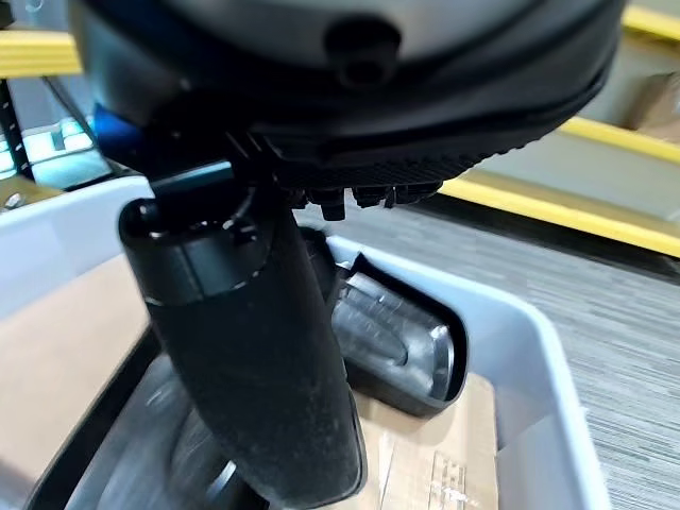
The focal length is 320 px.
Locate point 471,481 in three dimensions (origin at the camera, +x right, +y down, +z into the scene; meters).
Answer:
(0.112, 0.183, 0.272)

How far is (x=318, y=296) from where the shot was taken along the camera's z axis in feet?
0.262

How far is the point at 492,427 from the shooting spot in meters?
0.312

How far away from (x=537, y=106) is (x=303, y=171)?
43 millimetres

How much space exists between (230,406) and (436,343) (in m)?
0.296

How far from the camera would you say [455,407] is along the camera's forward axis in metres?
0.321

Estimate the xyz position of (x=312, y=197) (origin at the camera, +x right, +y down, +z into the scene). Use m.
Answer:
(-0.007, -0.018, 0.086)

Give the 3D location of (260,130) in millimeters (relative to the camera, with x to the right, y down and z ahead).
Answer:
(-14, -23, 56)

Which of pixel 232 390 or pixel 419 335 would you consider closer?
pixel 232 390

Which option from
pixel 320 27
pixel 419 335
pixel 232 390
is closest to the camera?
pixel 320 27

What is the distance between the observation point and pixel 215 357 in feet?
0.223

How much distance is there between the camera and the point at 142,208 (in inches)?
2.44

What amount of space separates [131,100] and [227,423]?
74 millimetres

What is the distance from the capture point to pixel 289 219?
0.231 feet

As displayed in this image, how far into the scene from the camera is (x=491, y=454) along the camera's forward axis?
0.946 ft

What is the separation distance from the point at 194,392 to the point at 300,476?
46mm

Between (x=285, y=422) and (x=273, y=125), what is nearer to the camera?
(x=273, y=125)

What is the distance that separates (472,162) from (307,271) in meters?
0.044

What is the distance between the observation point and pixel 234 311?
0.064m

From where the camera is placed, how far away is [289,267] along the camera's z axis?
0.230 feet

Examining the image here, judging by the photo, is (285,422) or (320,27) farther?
(285,422)

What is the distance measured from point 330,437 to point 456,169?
0.079 m

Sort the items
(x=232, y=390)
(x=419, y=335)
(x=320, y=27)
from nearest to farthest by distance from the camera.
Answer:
(x=320, y=27) < (x=232, y=390) < (x=419, y=335)
